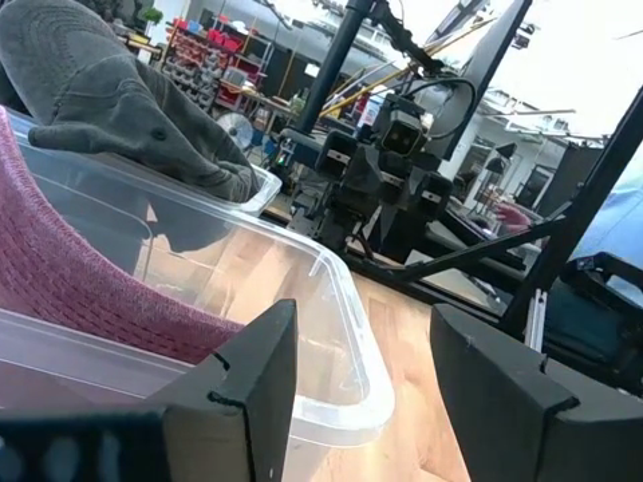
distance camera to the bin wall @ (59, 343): 13.7 cm
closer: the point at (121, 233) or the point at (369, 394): The point at (369, 394)
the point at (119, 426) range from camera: 3.6 cm
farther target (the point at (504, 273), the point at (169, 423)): The point at (504, 273)
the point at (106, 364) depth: 14.1 cm
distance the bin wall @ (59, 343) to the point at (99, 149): 19.1 cm
